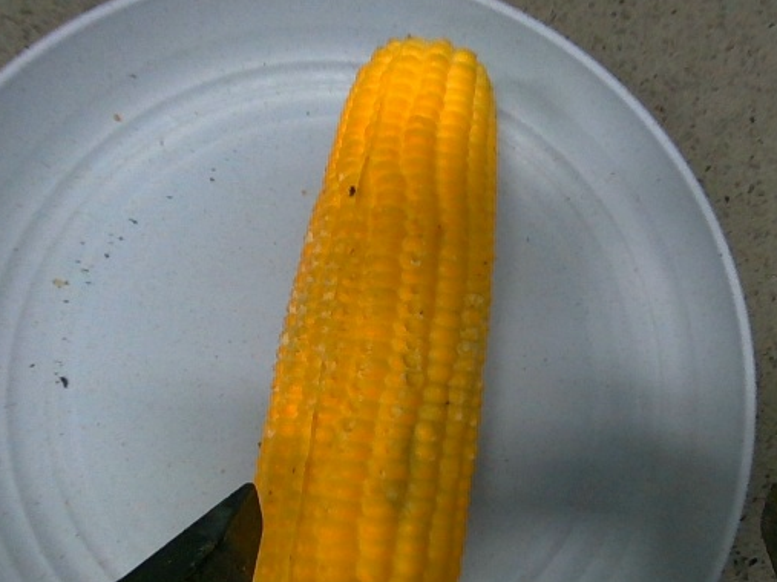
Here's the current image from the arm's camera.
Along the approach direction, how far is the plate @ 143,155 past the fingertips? 10.1 cm
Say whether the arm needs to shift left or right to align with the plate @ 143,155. left
